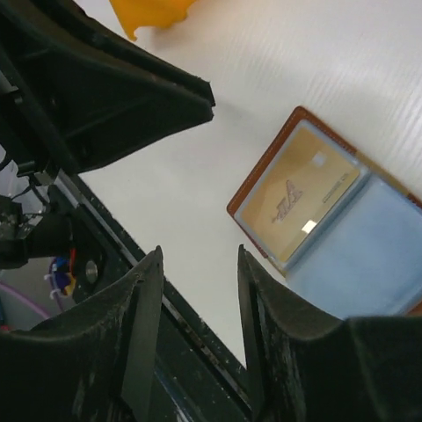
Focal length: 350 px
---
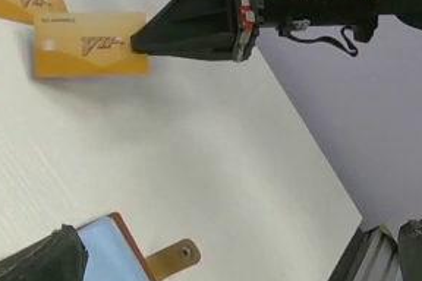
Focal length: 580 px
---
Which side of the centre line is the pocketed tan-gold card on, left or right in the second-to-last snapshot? Right
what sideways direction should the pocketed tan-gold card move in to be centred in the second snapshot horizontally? Right
